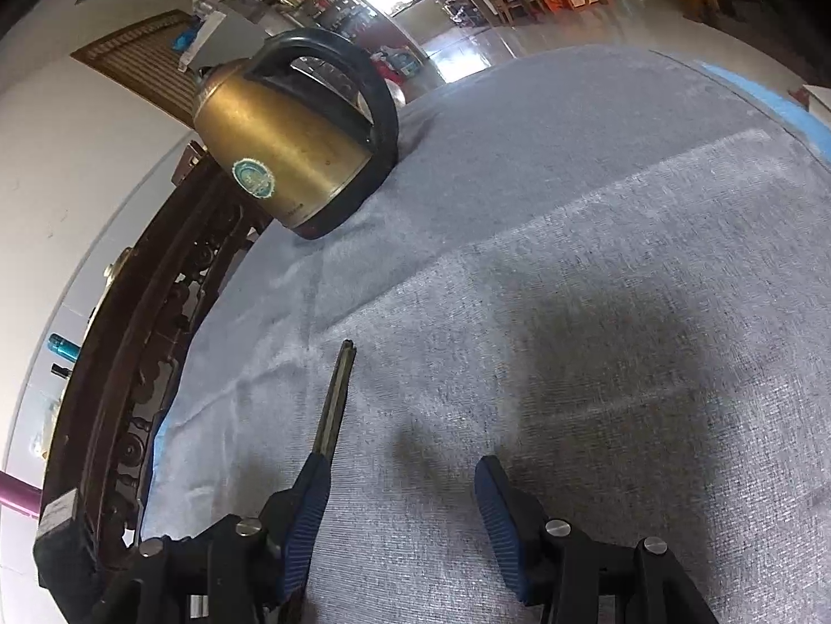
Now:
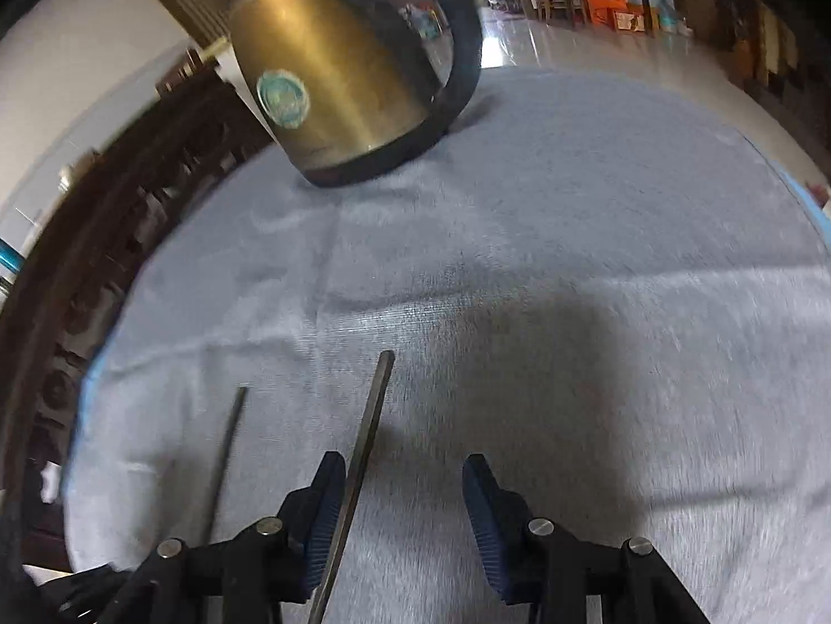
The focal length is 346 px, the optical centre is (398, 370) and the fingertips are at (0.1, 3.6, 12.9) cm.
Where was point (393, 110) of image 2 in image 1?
[341, 159]
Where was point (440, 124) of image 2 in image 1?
[385, 156]
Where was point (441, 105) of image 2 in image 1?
[377, 143]
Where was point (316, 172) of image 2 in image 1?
[300, 227]
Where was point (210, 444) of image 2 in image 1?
[246, 460]
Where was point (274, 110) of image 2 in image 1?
[251, 189]
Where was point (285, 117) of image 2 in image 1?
[260, 191]
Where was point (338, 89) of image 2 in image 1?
[291, 158]
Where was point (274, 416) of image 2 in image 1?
[287, 426]
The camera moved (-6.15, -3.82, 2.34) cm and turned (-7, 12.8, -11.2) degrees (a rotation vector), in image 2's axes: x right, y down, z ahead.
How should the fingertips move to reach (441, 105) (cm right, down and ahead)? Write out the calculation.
In image 1: (377, 143)
Lens distortion: too large to triangulate
Depth ≈ 20.3 cm
Right of the camera ≈ 3.2 cm
Down from the camera ≈ -20.0 cm
Offset = (right, down, depth) − fingertips = (3.2, -20.0, 20.3) − (0.1, 3.6, 12.9) = (3.1, -23.6, 7.4) cm
Is that point where the fingertips would close? no
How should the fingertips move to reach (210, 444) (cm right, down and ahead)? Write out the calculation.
In image 1: (246, 460)
Lens distortion: significant, but it mostly cancels in the depth
With the camera's turn undone = (246, 460) rotated by (7, -12.8, 11.2) degrees = (134, 383)
Disparity in x = 134 − 210 = -76 px
Pixels from centre = 134 − 398 = -264 px
Depth = (focal length × move right − pixels from centre × move ahead) ÷ disparity = (346 × (-6.15) − (-264) × 2.34) ÷ (-76) = (-2127.9 − (-617.76)) ÷ (-76) = -1510.14 ÷ (-76) = 19.9 cm
Right of the camera ≈ -12.4 cm
Down from the camera ≈ 4.8 cm
Offset = (right, down, depth) − fingertips = (-12.4, 4.8, 19.9) − (0.1, 3.6, 12.9) = (-12.5, 1.2, 7.0) cm
Is that point where the fingertips would close? no
